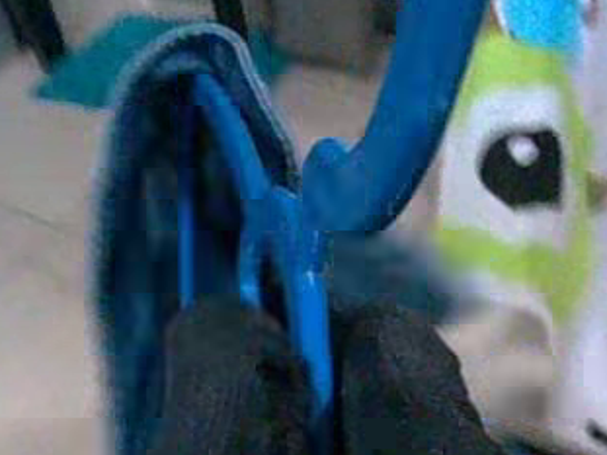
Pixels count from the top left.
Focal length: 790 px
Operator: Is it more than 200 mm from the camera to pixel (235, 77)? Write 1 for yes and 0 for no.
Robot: 0
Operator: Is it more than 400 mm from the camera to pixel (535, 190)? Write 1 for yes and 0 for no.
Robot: 1
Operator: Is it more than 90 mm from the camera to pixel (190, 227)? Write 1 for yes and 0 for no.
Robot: 1
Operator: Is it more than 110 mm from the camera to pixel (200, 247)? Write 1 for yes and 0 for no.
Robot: 1
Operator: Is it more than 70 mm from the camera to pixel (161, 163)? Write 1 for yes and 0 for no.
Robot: 1
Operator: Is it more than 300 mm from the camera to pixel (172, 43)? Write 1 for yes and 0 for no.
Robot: 0
